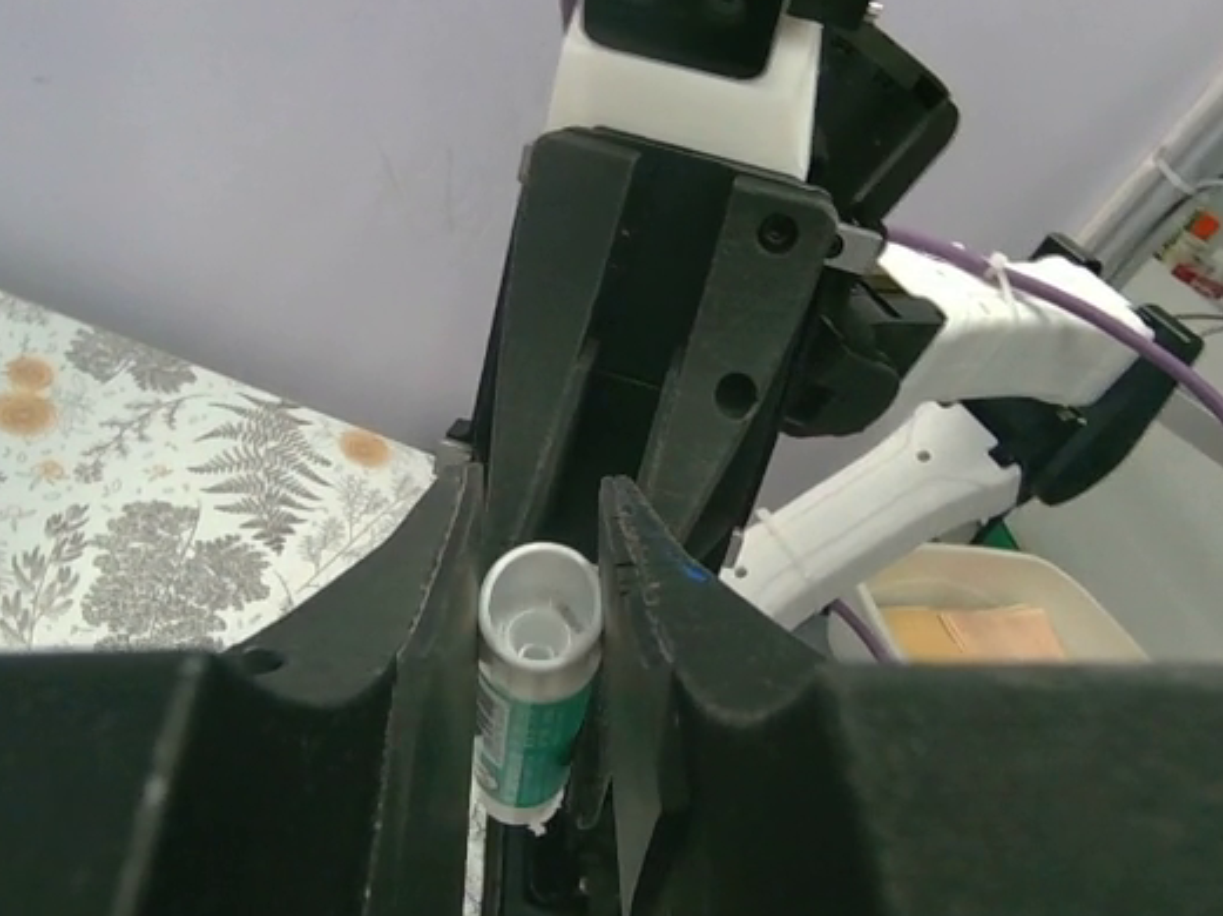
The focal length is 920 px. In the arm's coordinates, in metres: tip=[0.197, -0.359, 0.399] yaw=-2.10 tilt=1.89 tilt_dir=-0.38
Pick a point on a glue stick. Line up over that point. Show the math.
Glue stick: pixel (541, 593)
Where the gripper would land: below the picture
Offset right in the picture: about 0.003 m
Offset up in the picture: about -0.018 m (as if seen from straight overhead; perspective puts the point's pixel above the landing spot)
Picture right, in the arm's axes = (cos(yaw), sin(yaw)) = (cos(-2.10), sin(-2.10)) = (-0.505, -0.863)
Picture up, in the arm's axes = (-sin(yaw), cos(yaw)) = (0.863, -0.505)
Move = offset right * picture right + offset up * picture up = 0.003 * (-0.505, -0.863) + (-0.018) * (0.863, -0.505) = (-0.017, 0.007) m
New position = tip + move = (0.197, -0.359) + (-0.017, 0.007) = (0.180, -0.352) m
Distance to move = sqrt((-0.017)^2 + 0.007^2) = 0.018 m
Lined up before moving (within 0.02 m)? 0.018 < 0.02, so yes
